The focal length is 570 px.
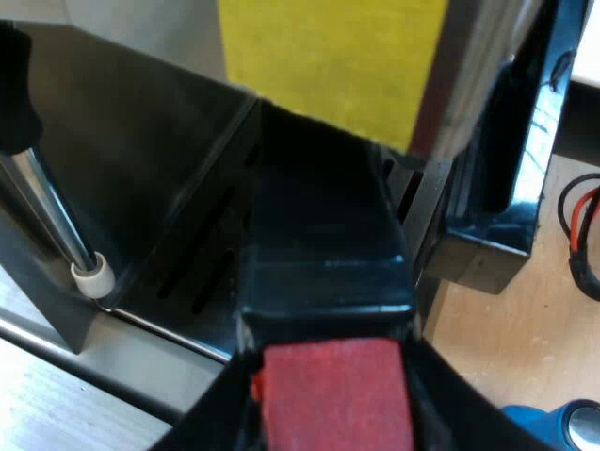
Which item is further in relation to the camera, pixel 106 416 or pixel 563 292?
pixel 563 292

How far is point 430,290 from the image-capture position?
0.26 m

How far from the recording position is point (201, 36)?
0.08 meters

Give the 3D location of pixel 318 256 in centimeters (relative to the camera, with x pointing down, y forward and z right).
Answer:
(0.4, 8.1, 0.3)

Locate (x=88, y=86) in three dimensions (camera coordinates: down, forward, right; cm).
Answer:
(-4.2, 17.5, -6.4)

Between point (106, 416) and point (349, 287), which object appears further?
point (106, 416)

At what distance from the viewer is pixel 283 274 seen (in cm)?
7.9

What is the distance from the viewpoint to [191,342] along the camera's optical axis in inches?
9.04

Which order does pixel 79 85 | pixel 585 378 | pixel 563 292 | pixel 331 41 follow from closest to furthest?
pixel 331 41 → pixel 79 85 → pixel 585 378 → pixel 563 292

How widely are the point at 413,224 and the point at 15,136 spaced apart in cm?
17.8

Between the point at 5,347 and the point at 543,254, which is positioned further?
the point at 543,254

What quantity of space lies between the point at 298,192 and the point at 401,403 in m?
0.04

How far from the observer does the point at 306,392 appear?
7.3 centimetres

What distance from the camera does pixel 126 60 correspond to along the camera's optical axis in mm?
188

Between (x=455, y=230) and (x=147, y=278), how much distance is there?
5.91 inches

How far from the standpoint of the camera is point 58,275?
0.20 meters

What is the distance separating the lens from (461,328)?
0.30 meters

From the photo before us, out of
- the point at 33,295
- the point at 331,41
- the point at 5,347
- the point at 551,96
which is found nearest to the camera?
the point at 331,41

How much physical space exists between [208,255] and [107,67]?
0.317 ft

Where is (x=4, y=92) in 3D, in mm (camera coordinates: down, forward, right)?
(-30, 133, -67)

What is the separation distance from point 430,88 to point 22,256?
161 millimetres

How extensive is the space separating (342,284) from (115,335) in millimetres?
177

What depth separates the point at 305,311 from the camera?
7.5cm
